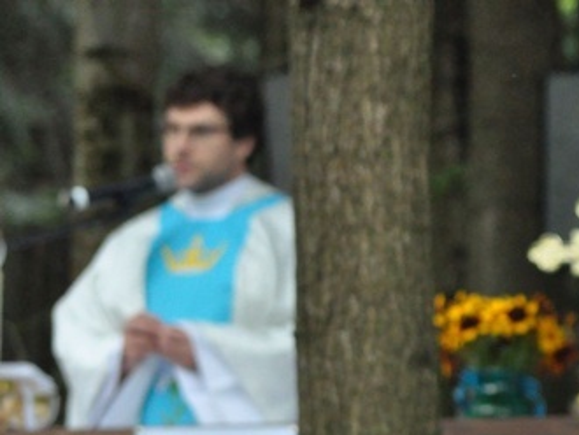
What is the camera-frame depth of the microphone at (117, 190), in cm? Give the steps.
Edges: (58, 203), (174, 173)
True span across the line of sight ≈ 26.1 cm
Span in the image = √((174 − 58)² + (203 − 173)²) = 120 px
Focal length ≈ 4210 px
Depth = focal length × true span ÷ span in the image = 4210 × 26.1 ÷ 120 = 915.7 cm
